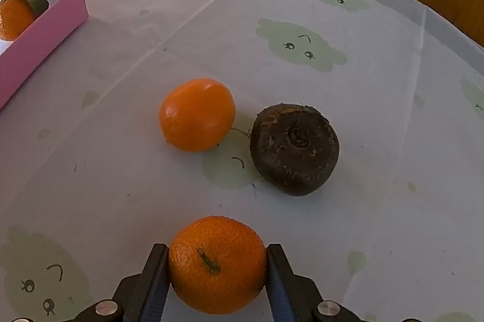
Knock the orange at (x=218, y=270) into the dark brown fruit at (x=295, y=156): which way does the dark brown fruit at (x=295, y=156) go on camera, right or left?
right
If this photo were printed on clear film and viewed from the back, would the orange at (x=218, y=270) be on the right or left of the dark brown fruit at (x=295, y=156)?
right
